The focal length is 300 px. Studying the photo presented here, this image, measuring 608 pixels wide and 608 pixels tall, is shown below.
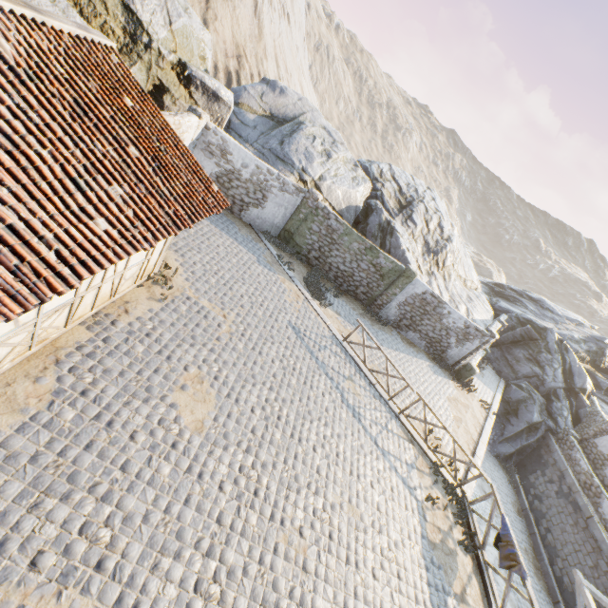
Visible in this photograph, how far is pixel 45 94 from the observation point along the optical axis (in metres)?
4.71

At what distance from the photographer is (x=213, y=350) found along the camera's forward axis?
8484mm

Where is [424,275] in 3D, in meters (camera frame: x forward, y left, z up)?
(20.02, -7.91, 1.85)

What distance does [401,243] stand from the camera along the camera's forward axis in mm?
17859

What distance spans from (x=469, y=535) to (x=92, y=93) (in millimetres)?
14729

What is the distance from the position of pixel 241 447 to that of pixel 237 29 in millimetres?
37901

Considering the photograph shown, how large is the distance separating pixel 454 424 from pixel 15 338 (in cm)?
1531

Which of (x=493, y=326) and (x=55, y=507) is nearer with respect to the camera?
(x=55, y=507)

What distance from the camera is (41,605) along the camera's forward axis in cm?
389

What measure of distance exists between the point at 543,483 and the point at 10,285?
26.3m

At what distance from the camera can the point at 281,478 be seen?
7.04 m

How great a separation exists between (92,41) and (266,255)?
907 cm

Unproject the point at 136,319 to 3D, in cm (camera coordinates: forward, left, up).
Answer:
(770, 425, -40)

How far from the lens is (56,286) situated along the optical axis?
11.7 ft

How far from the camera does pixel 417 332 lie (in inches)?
682

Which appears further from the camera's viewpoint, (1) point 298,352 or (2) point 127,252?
(1) point 298,352

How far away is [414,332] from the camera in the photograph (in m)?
17.3

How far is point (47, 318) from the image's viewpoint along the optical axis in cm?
555

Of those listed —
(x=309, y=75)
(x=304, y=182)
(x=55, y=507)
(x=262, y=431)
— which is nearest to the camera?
(x=55, y=507)

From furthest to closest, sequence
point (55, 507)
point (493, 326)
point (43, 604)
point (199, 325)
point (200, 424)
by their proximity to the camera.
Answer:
point (493, 326) → point (199, 325) → point (200, 424) → point (55, 507) → point (43, 604)

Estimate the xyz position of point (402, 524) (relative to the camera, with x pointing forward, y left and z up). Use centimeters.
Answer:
(814, -263, -591)

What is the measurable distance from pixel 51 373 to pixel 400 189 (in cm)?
2386

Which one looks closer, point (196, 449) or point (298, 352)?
point (196, 449)
